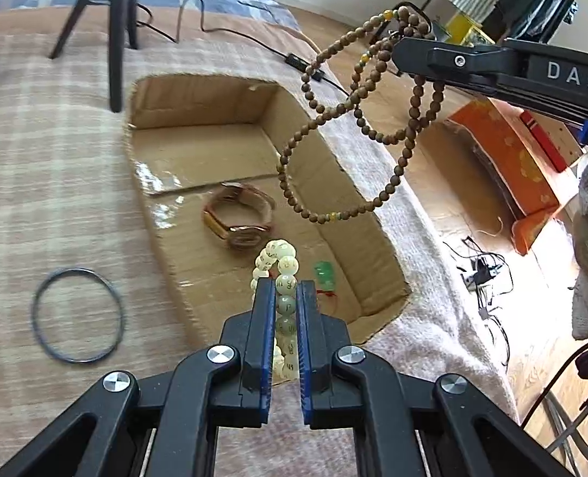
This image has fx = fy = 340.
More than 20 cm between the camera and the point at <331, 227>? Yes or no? yes
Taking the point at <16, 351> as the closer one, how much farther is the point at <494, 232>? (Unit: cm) 110.8 cm
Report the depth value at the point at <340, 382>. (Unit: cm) 7.8 cm
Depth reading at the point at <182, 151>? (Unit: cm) 29.9 cm
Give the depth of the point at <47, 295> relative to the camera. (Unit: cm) 18.9 cm
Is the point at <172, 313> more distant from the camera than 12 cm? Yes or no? yes
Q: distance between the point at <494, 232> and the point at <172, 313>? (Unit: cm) 140.9 cm
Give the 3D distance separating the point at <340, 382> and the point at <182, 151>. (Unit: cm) 27.7 cm
